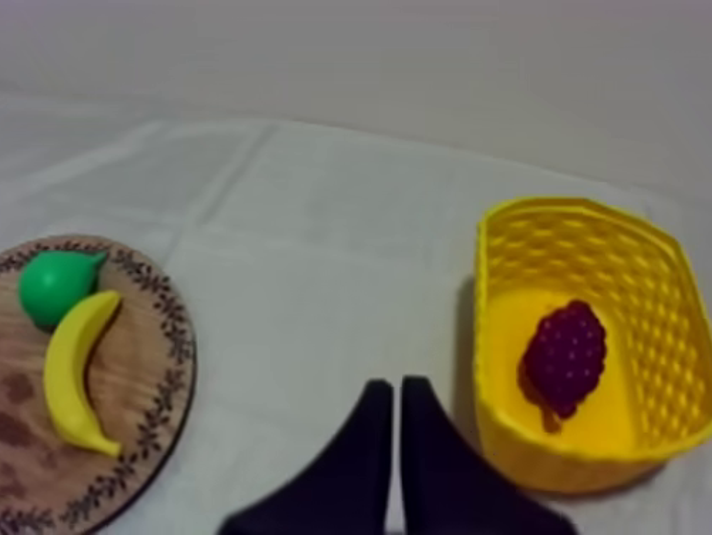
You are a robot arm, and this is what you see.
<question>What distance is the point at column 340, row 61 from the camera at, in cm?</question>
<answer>57.8</answer>
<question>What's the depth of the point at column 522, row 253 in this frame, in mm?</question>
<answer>443</answer>
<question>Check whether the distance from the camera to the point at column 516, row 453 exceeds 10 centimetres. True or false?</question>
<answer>True</answer>
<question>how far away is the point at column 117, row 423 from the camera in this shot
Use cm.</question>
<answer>37.2</answer>
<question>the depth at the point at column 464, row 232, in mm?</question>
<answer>525</answer>
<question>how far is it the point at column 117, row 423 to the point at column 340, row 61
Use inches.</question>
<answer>16.8</answer>
